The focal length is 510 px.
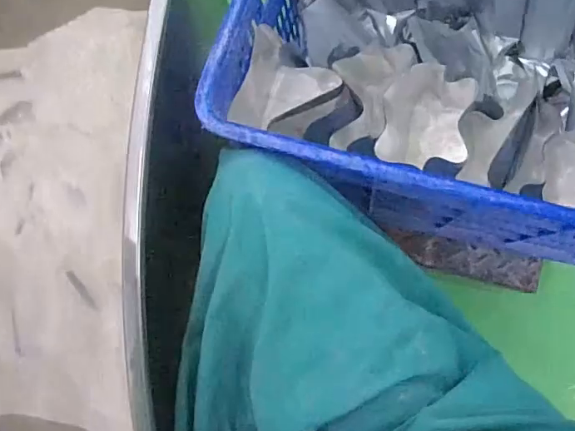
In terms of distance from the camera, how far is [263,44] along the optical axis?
22.30 inches

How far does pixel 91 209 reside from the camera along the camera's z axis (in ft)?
3.066

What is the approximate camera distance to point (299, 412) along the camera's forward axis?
1.484ft

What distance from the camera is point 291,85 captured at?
2.243 feet

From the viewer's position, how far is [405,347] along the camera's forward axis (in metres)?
0.433

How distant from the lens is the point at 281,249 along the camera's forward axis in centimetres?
44.0

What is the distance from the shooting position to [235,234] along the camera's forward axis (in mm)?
458
